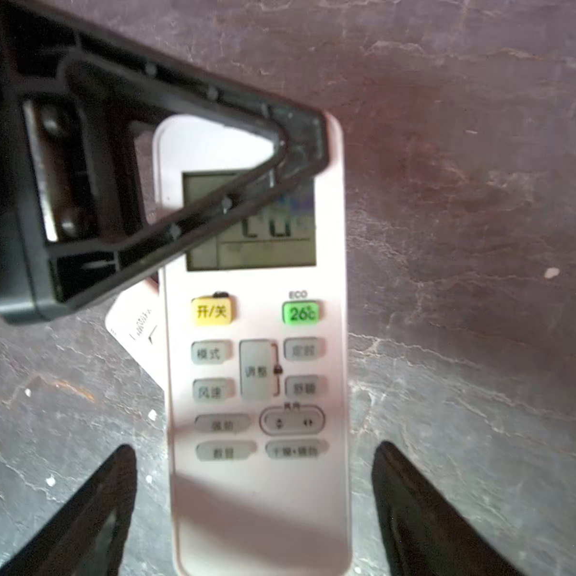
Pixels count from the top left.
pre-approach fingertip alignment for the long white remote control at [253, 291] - right 0.1 inches, then up 1.7 inches
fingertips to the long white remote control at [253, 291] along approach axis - 0.8 inches
